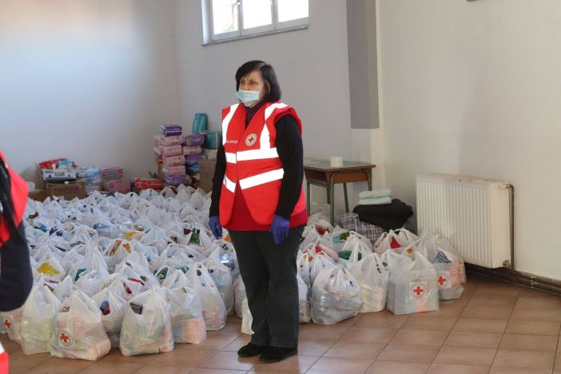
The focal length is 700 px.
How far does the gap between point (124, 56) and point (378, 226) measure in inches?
174

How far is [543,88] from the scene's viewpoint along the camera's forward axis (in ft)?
12.6

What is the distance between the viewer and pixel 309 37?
19.9 ft

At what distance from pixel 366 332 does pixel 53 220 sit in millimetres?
2833

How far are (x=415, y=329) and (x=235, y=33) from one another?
4.58 meters

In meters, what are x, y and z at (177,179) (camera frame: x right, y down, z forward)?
(-1.09, -0.08, 7.45)

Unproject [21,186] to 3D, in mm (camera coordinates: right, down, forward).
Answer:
(-533, -1, 1452)

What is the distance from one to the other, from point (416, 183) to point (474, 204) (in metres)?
0.54

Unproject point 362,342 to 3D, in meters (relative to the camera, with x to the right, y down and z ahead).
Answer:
(0.38, 0.73, 3.30)

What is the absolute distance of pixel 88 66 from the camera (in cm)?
772

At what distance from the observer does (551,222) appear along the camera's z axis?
391 centimetres

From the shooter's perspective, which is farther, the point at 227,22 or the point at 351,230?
the point at 227,22

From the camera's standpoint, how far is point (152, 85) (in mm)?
8180

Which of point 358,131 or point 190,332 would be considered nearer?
point 190,332

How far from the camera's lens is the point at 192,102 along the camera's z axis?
806 centimetres

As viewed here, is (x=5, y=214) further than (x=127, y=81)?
No

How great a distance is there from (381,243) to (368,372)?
1485mm

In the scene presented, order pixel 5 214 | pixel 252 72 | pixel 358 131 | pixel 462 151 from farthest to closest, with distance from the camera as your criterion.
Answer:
pixel 358 131
pixel 462 151
pixel 252 72
pixel 5 214

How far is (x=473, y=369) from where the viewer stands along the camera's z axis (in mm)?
2904

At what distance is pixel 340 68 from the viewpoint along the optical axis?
5727 millimetres

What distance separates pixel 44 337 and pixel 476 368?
1.99 meters

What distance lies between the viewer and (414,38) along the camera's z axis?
15.9ft

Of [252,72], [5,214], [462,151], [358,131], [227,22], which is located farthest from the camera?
[227,22]
